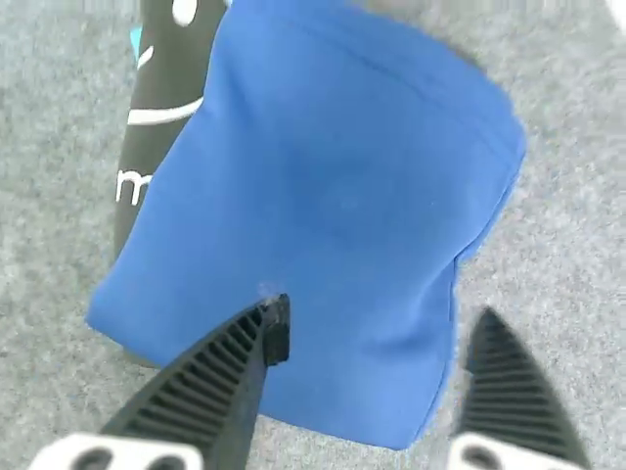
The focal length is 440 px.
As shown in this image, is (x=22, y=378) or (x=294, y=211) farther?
(x=22, y=378)

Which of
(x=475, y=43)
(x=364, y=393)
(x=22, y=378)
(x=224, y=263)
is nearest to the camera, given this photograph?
(x=224, y=263)

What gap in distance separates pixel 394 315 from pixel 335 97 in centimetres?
10.1

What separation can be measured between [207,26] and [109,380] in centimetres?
18.1

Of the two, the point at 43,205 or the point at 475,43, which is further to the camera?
the point at 475,43

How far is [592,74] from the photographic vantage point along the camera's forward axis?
304 mm

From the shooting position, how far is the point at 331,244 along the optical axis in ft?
0.616

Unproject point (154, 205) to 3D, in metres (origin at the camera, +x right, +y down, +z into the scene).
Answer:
(-0.070, -0.013, 0.183)

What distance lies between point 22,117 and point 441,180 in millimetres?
210

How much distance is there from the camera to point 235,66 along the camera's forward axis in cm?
18.8

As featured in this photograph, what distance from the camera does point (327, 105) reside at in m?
0.195

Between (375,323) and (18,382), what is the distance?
0.181 meters

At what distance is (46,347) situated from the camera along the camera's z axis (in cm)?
22.4

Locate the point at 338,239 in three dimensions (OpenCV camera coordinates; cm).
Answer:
(0.7, 0.2, 18.9)

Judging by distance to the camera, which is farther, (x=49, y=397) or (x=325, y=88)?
(x=49, y=397)

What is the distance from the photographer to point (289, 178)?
0.602ft

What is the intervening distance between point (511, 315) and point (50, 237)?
272 mm

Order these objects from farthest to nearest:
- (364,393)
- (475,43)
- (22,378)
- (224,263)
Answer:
(475,43)
(22,378)
(364,393)
(224,263)

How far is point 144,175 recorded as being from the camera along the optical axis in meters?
0.188

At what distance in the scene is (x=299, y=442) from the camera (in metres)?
0.254

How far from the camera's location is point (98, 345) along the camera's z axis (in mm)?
230

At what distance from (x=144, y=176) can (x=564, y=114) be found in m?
0.269

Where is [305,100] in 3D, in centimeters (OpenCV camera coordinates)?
(-0.7, -5.9, 19.2)
